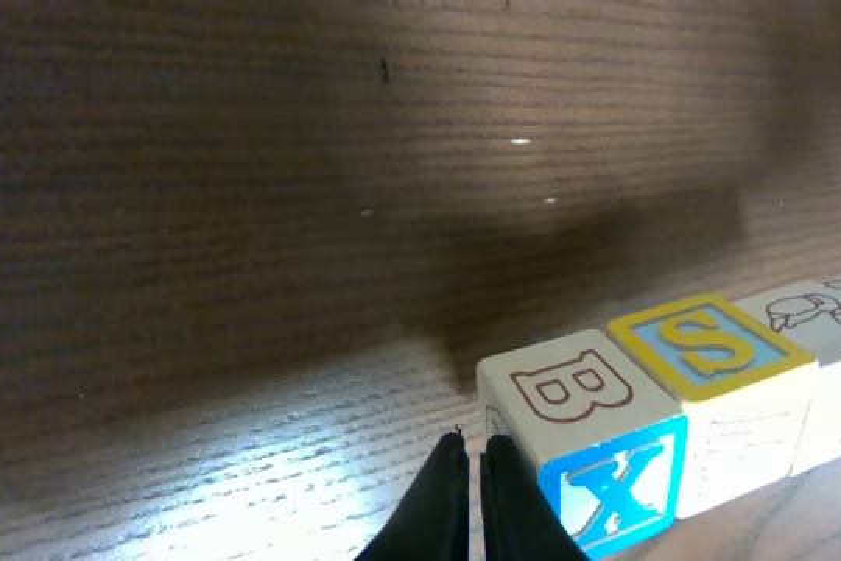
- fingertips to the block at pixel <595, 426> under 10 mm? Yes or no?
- No.
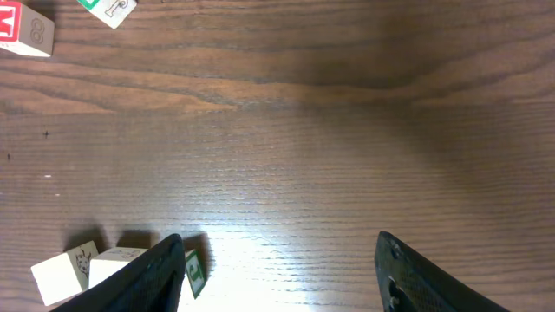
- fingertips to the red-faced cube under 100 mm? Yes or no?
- No.
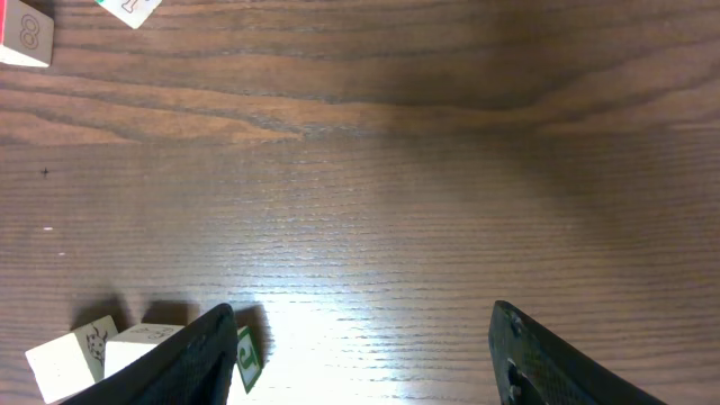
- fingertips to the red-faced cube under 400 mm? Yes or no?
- Yes.
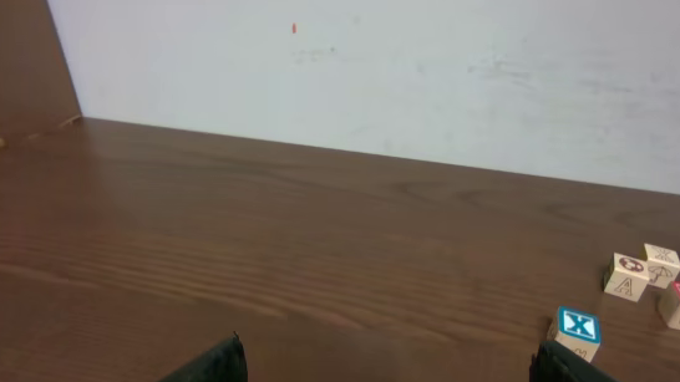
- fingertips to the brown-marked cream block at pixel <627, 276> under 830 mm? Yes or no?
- Yes.
